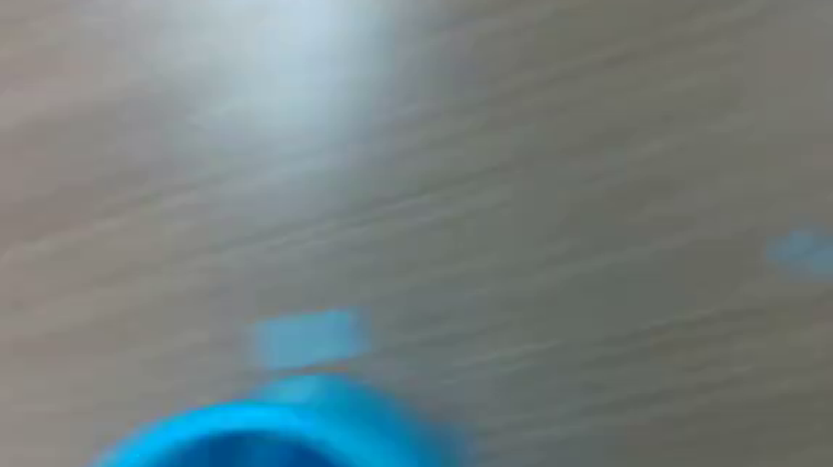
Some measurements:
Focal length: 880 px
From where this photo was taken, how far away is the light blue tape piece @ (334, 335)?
Somewhere near 28.9 cm.
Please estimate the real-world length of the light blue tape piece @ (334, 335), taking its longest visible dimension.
3.7 cm, roughly.
